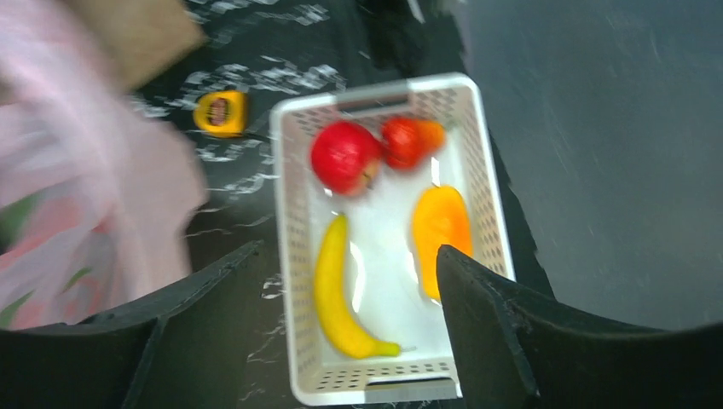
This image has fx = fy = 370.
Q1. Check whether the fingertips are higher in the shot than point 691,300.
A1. yes

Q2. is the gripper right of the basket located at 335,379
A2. yes

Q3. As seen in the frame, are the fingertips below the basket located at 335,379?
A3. no

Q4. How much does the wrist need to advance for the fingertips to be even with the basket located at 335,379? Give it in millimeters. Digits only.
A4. 18

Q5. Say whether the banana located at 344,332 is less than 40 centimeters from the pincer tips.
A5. yes

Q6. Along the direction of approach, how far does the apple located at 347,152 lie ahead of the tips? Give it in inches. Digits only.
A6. 8.1

